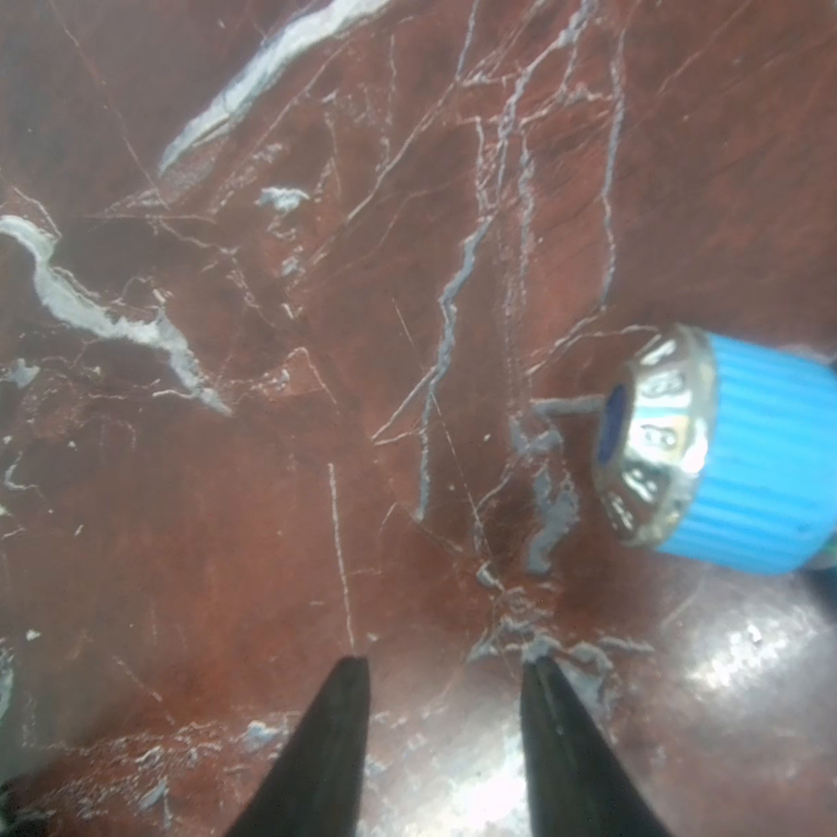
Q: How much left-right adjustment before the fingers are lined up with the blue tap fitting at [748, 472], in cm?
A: right 4.5 cm
